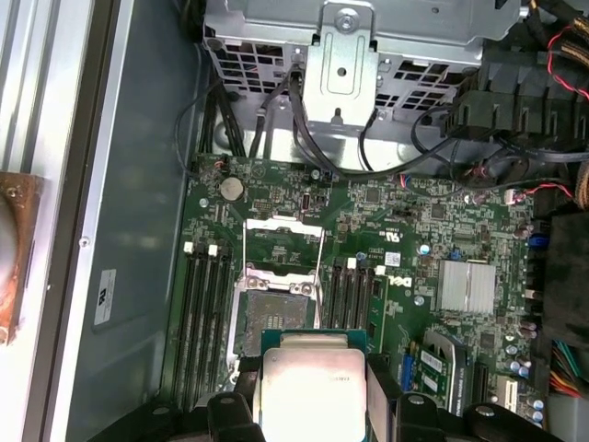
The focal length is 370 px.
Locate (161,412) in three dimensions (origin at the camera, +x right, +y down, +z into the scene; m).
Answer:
(-0.037, 0.054, 0.104)

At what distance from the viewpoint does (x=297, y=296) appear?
309mm

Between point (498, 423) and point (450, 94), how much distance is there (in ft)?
0.85

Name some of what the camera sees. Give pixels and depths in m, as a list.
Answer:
- green circuit board (395, 222): 0.318 m
- cpu cover (281, 222): 0.267 m

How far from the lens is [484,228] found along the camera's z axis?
0.32m

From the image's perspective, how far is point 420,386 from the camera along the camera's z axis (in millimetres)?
282

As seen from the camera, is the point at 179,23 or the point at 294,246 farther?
the point at 294,246

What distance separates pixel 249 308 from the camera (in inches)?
12.18

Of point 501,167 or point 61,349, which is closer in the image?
point 61,349

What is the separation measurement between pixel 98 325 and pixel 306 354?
0.12 metres

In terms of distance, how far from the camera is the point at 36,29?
1.158ft

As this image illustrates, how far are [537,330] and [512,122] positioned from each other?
17.5 cm

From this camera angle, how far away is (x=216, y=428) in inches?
3.58

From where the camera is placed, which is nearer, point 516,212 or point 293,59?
point 293,59

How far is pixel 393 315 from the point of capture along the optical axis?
31.1 centimetres

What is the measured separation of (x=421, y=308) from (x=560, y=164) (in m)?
0.17

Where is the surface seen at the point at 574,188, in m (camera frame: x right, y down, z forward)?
(0.216, -0.028, 0.277)

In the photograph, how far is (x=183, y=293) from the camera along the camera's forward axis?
309mm
